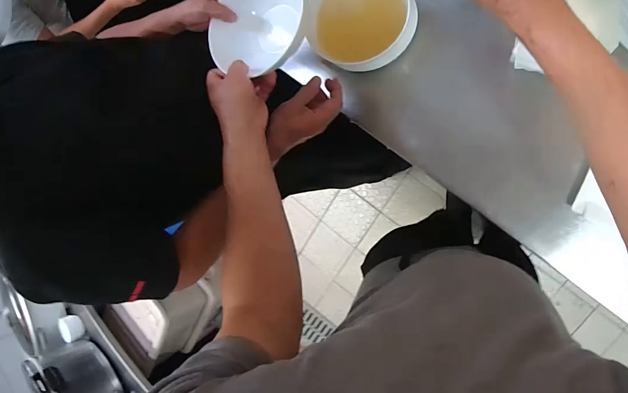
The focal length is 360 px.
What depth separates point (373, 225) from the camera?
166.3cm

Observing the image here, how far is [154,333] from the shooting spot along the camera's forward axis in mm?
1443

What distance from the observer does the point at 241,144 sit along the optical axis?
17.84 inches

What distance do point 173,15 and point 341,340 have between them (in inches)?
21.06

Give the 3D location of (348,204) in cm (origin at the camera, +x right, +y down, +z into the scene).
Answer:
(16.4, 3.6, 170.3)

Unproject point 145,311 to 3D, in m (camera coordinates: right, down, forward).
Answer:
(-0.793, 0.515, 1.474)

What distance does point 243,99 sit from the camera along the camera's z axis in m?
0.46

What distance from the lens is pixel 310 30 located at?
59.4 centimetres

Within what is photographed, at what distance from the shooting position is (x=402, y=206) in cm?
158.2

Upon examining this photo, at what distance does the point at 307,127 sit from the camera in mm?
552

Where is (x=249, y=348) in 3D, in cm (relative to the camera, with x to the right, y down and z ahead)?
(-6.4, 13.4, 30.4)

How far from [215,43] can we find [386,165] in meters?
0.92

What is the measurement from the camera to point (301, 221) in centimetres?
181.5

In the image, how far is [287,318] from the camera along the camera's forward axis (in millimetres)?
412
